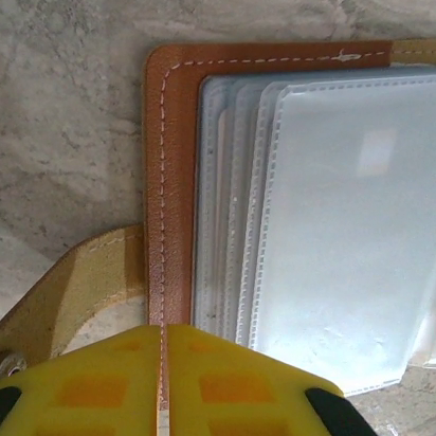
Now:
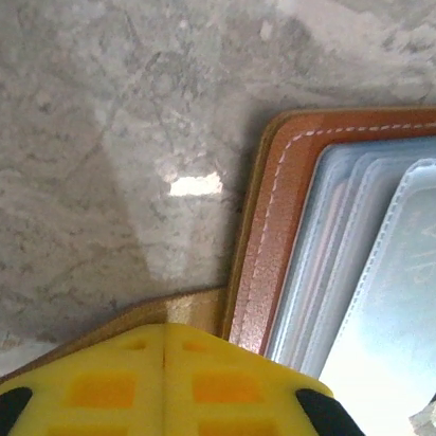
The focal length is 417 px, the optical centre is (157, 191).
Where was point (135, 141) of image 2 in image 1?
[39, 73]
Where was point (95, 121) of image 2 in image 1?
[0, 53]
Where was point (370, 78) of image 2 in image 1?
[264, 17]
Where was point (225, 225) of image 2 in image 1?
[140, 159]
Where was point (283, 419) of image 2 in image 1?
on the gripper
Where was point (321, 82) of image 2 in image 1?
[210, 19]
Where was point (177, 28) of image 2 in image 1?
out of view
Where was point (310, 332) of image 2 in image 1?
[238, 270]
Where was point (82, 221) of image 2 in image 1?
[1, 146]
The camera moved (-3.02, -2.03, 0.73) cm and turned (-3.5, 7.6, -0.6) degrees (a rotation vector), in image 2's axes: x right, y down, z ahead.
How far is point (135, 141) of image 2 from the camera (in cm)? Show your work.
Match in image 1: (39, 73)
Lens distortion: small
With the camera's turn undone = (39, 73) rotated by (3.5, -7.6, 0.6) degrees = (-25, 37)
Disparity in x = -25 − 135 = -160 px
Pixels from centre = -25 − 157 = -182 px
Depth = (focal length × move right − pixels from centre × move ahead) / disparity = (417 × (-3.02) − (-182) × 0.73) / (-160) = (-1259.34 − (-132.86)) / (-160) = -1126.48 / (-160) = 7.0 cm
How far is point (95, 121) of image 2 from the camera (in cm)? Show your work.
Match in image 1: (0, 53)
Lens distortion: small
With the camera's turn undone = (0, 53) rotated by (3.5, -7.6, 0.6) degrees = (-70, 12)
Disparity in x = -70 − 95 = -165 px
Pixels from centre = -70 − 157 = -227 px
Depth = (focal length × move right − pixels from centre × move ahead) / disparity = (417 × (-3.02) − (-227) × 0.73) / (-165) = (-1259.34 − (-165.71)) / (-165) = -1093.63 / (-165) = 6.6 cm
